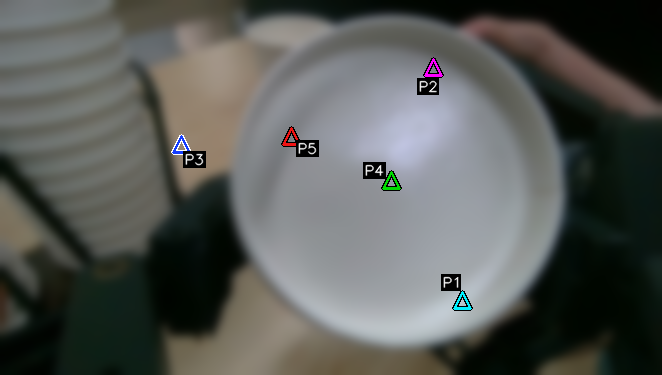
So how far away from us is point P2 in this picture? 0.083 metres.
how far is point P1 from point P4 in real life 0.032 metres.
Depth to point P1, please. 0.075 metres.
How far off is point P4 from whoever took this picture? 0.082 metres.
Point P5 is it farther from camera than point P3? No.
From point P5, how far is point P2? 0.039 metres.
